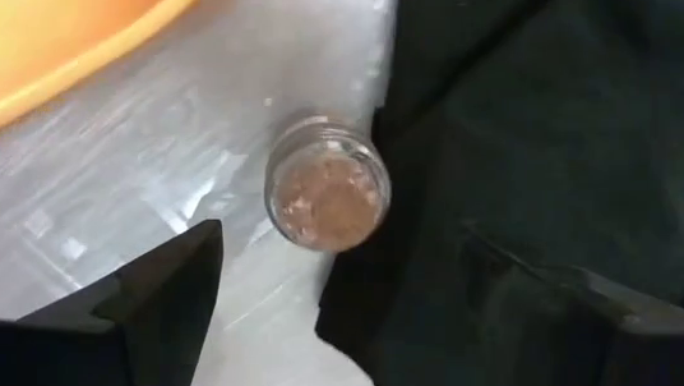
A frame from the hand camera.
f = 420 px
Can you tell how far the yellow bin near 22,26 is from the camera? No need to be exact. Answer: 16 cm.
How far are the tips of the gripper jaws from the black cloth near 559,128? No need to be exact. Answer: 9 cm.
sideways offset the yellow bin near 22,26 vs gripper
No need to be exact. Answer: Left: 12 cm.
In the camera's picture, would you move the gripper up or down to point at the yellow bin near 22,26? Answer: Up.
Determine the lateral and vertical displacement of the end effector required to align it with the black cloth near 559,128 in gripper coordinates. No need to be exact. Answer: Right: 8 cm, then up: 2 cm.
